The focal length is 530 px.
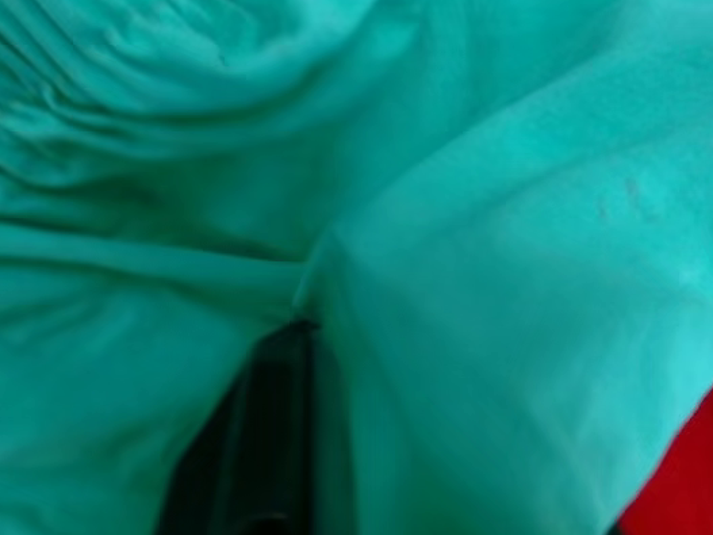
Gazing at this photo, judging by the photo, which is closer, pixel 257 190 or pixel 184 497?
pixel 184 497

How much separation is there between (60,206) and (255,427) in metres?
0.05

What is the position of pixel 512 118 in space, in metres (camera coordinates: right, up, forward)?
(0.025, 0.023, 0.086)

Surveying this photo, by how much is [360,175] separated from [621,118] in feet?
0.13

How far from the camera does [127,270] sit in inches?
3.35

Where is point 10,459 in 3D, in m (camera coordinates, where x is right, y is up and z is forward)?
(-0.058, -0.032, 0.085)

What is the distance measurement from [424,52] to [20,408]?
88mm

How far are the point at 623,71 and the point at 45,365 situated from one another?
0.10 meters

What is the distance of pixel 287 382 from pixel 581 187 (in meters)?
0.05

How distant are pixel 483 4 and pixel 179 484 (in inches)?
3.33

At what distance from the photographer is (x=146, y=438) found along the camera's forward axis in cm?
8.9

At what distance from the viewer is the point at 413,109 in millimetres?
88

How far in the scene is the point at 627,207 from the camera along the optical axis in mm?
76

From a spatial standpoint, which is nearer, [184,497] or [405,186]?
[184,497]

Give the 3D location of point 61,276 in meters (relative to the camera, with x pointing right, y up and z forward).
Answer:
(-0.047, -0.002, 0.083)

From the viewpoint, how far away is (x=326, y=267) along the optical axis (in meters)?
0.09

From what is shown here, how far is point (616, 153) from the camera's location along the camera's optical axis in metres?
0.08

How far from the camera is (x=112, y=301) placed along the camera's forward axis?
0.09m

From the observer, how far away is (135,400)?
0.09 metres

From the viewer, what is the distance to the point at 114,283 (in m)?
0.09
